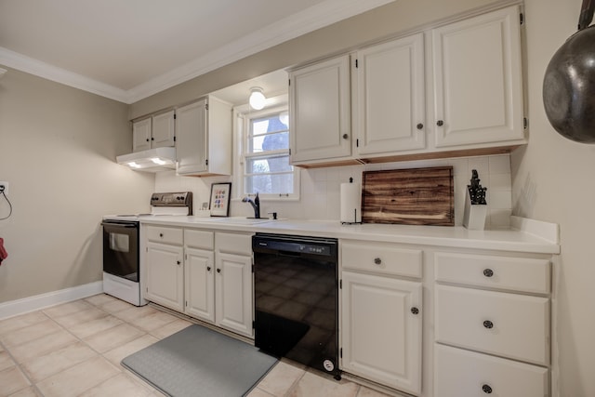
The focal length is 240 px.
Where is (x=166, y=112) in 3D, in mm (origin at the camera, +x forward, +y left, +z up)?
(2977, 1605, 1062)

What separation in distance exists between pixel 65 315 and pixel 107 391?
5.02 ft

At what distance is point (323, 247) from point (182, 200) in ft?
7.85

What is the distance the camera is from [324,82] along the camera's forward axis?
1897 mm

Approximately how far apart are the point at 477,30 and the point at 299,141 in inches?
51.3

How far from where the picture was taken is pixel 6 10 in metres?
1.87

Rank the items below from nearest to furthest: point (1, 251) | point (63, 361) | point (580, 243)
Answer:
1. point (580, 243)
2. point (63, 361)
3. point (1, 251)

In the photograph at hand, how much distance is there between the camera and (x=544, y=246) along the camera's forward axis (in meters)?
1.00

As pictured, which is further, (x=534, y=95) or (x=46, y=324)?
(x=46, y=324)

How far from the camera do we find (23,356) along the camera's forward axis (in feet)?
5.76

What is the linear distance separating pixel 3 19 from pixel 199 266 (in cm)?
255

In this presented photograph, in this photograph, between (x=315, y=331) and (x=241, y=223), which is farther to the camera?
(x=241, y=223)

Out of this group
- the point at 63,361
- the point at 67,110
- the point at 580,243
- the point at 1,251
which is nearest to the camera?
the point at 580,243

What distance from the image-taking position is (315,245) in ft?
4.93

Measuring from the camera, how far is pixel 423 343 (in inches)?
49.6

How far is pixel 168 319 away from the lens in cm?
229

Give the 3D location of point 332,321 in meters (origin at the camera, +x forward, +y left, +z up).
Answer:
(1.48, -0.21, -0.75)

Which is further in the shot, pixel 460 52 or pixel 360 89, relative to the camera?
pixel 360 89

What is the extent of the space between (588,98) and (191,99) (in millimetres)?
2955

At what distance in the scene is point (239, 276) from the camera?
187 cm

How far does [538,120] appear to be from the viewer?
123 cm

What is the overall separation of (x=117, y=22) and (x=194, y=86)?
77 centimetres

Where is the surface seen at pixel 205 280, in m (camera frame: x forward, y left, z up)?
(2.06, 0.78, -0.70)
